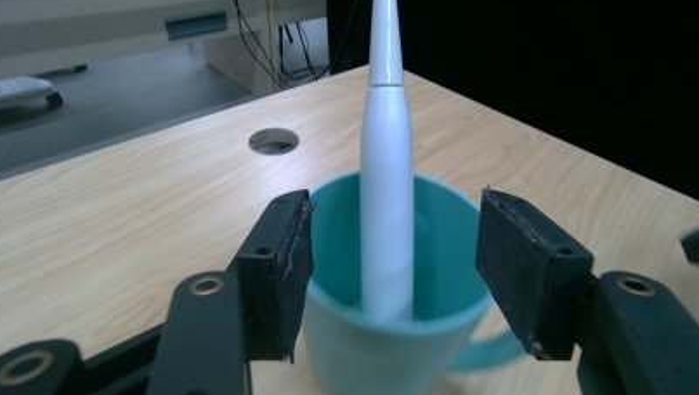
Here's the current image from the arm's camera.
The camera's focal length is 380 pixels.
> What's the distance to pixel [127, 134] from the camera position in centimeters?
140.2 cm
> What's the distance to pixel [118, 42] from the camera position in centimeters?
113.7 cm
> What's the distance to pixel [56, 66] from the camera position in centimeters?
107.2 cm
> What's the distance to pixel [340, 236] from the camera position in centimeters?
19.7 cm
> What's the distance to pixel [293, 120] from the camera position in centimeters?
40.6 cm
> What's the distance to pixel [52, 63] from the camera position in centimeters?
106.2 cm
